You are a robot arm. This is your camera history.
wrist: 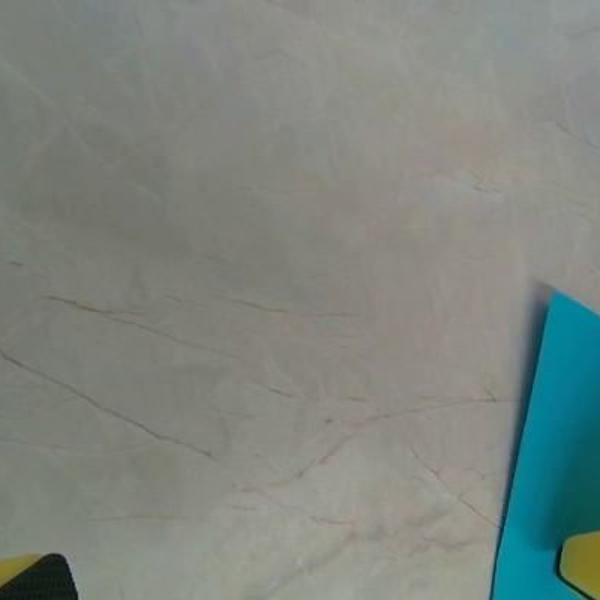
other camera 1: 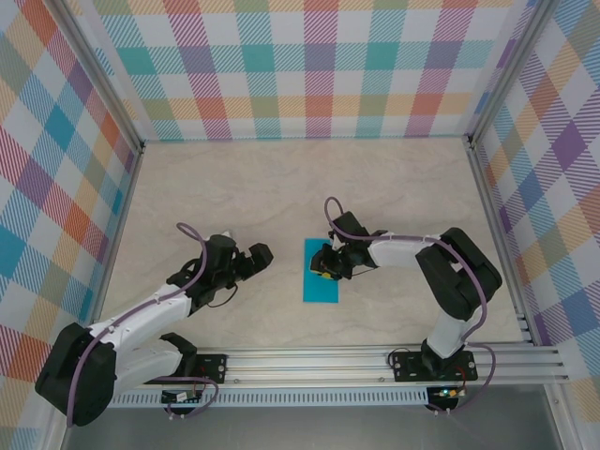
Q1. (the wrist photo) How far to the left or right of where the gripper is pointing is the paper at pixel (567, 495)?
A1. Roughly 9.0 cm to the right for the paper at pixel (567, 495).

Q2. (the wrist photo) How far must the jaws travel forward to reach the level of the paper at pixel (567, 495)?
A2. Something like 13.2 cm.

